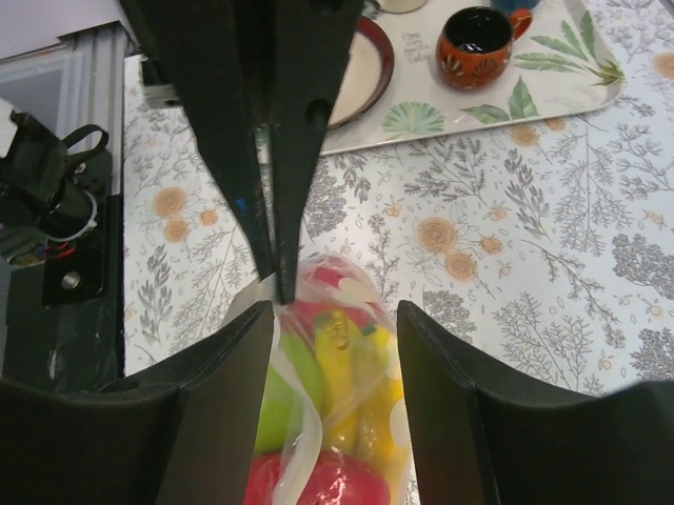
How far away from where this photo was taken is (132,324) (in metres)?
0.424

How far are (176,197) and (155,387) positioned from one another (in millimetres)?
446

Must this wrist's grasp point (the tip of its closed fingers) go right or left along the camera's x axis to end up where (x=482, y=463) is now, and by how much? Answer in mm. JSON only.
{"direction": "right", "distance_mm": 23}

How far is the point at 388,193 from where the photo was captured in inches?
17.80

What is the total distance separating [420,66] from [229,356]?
50.4cm

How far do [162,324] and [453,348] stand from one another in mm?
387

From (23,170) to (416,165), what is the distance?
37.7cm

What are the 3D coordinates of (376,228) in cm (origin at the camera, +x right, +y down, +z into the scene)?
(4.1, -3.0, 43.7)

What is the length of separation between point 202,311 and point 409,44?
16.20 inches

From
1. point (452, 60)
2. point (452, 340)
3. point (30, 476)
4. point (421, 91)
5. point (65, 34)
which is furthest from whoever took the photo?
point (65, 34)

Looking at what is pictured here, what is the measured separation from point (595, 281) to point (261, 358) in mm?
378

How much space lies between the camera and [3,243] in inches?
18.75

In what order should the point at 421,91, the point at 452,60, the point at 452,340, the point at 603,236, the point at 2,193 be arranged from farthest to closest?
the point at 421,91, the point at 452,60, the point at 603,236, the point at 2,193, the point at 452,340

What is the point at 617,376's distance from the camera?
0.359m

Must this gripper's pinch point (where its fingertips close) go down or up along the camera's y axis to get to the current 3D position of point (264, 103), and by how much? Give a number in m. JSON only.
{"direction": "up", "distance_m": 0.064}

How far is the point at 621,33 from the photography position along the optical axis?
0.506 meters

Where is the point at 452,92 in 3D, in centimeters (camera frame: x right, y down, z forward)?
(13.6, -19.6, 48.7)

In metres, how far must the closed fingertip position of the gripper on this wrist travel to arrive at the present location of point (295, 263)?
0.024

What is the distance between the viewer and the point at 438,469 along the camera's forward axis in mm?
89

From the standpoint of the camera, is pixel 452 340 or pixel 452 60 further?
pixel 452 60

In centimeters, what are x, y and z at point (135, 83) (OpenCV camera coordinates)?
(-27.5, -23.7, 55.8)

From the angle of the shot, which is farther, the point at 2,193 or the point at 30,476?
the point at 2,193

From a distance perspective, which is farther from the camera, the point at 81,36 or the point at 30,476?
the point at 81,36

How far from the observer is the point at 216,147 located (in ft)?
0.403

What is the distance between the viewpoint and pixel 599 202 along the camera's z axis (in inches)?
16.65

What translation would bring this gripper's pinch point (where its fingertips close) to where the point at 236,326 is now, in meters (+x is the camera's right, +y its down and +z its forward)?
(-0.026, 0.000, -0.036)

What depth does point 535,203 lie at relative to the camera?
1.410 ft
